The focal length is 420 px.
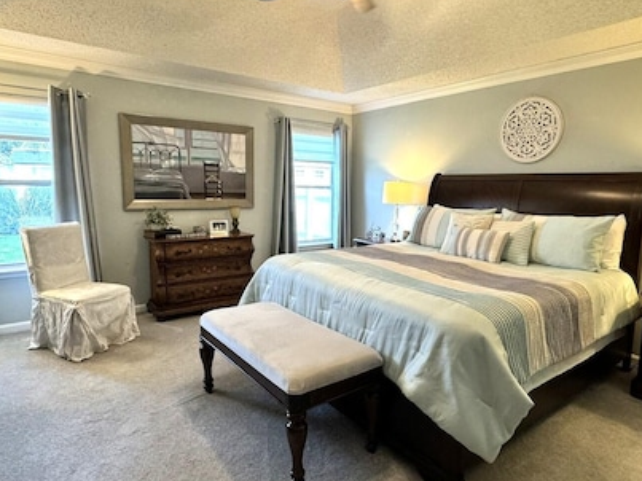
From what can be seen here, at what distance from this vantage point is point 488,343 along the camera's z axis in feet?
6.14

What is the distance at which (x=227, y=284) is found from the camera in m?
4.74

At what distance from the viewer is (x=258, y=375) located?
2.19 metres

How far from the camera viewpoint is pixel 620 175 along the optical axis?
128 inches

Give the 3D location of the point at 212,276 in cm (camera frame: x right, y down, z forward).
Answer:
(-116, 39, 463)

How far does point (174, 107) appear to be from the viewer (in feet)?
15.0

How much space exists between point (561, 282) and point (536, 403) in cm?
77

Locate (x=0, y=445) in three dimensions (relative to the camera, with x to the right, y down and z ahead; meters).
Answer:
(-1.69, 1.09, 2.34)

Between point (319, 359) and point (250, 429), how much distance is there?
755 mm

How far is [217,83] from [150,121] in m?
0.84

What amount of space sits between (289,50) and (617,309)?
344 centimetres

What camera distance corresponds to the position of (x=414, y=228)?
4.19m

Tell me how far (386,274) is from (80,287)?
2.69 meters

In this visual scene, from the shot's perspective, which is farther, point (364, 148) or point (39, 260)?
point (364, 148)

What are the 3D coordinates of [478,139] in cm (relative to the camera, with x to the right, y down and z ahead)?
(168, -107, 433)

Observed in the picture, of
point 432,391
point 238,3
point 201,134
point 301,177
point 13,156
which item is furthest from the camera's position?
point 301,177

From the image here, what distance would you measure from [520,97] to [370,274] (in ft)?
8.38

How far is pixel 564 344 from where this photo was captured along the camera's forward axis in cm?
233

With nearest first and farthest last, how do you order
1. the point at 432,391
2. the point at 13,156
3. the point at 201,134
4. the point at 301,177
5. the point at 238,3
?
the point at 432,391
the point at 238,3
the point at 13,156
the point at 201,134
the point at 301,177

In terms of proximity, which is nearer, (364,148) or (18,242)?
(18,242)

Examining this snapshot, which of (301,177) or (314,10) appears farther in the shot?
(301,177)

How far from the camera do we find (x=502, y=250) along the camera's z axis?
130 inches

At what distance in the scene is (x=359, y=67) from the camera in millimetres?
4333
